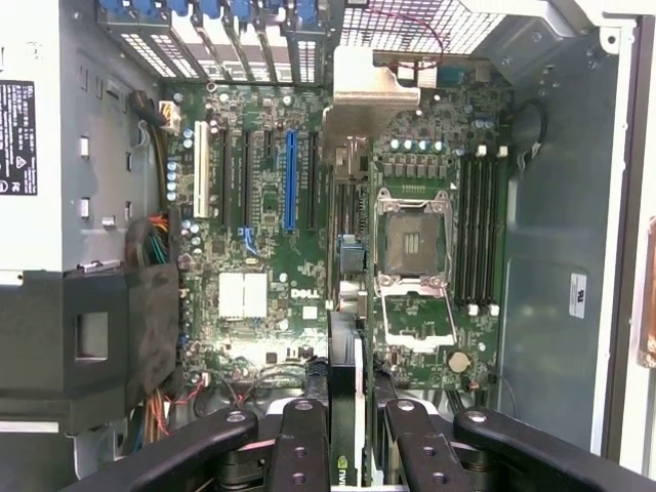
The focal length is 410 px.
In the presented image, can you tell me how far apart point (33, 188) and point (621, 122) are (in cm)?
34.5

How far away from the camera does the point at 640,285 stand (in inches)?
9.56

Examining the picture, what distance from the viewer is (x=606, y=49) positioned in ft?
0.770

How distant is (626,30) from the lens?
0.232 meters

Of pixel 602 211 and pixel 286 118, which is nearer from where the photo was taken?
pixel 602 211

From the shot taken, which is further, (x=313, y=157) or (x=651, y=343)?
(x=651, y=343)

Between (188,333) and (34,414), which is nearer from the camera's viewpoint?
(34,414)

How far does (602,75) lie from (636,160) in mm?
59

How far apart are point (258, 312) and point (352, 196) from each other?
13.9cm

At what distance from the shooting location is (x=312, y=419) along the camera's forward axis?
98 millimetres

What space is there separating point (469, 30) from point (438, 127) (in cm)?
9.7

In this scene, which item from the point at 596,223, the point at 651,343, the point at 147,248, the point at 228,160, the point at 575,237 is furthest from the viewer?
the point at 651,343

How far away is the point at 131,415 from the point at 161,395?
0.086 ft

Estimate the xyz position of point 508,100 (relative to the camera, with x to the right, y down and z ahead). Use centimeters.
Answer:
(17.2, -14.2, 37.9)

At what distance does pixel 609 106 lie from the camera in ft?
0.795

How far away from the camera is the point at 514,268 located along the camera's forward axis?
0.372 meters

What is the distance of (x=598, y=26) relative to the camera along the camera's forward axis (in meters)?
0.233

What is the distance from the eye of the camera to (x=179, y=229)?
0.369 metres

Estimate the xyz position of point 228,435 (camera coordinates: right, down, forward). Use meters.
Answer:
(-0.022, 0.041, 0.090)

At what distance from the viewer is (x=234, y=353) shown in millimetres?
386

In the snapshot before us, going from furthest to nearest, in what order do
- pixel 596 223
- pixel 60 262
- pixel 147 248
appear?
pixel 147 248, pixel 596 223, pixel 60 262

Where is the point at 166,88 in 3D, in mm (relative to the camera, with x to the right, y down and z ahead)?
(-147, -148, 367)

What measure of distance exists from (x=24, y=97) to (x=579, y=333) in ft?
1.219
